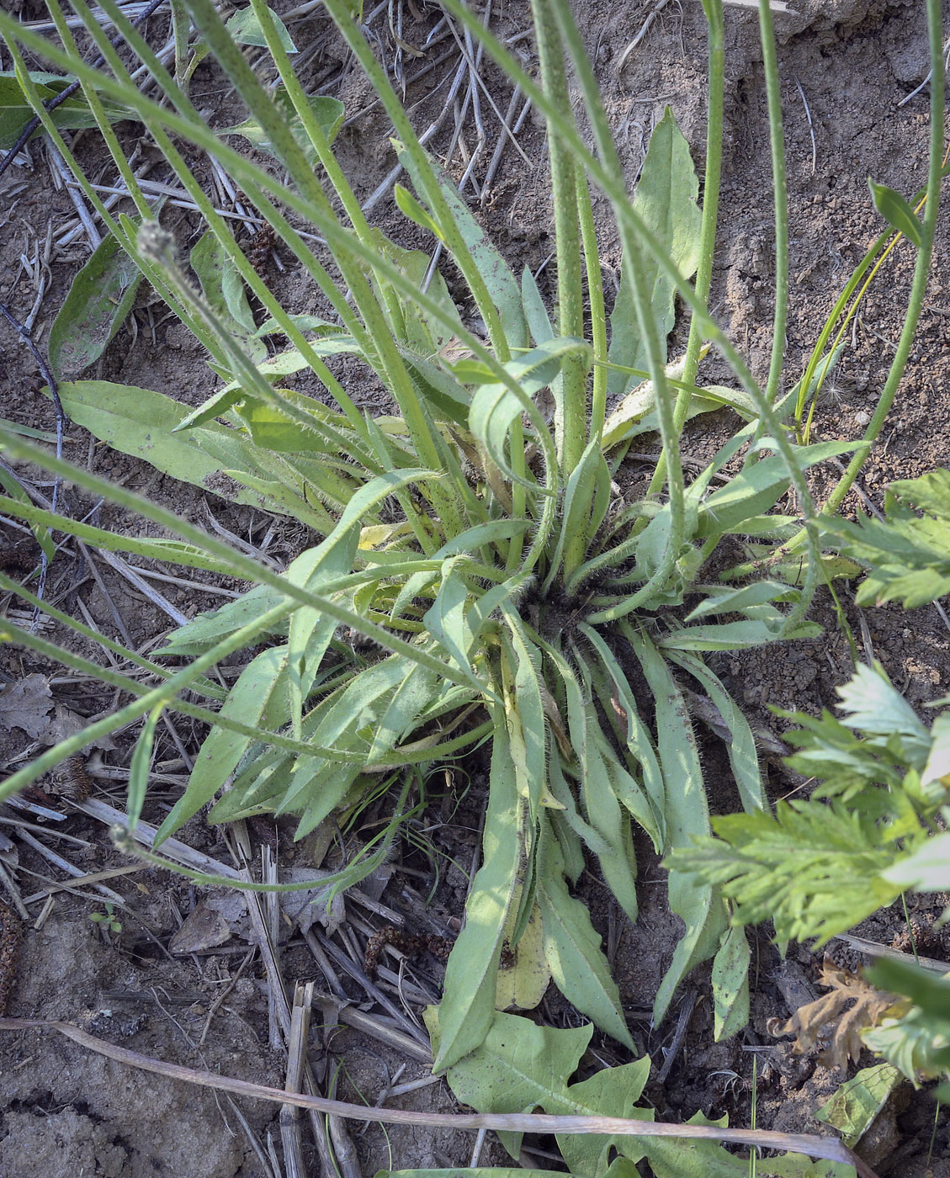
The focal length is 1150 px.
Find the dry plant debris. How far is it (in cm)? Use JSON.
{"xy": [835, 1016], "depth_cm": 32.0}
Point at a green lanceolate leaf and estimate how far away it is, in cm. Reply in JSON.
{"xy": [680, 820], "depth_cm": 35.7}
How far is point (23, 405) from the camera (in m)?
0.466
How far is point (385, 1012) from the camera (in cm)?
38.1
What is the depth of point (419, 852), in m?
0.405
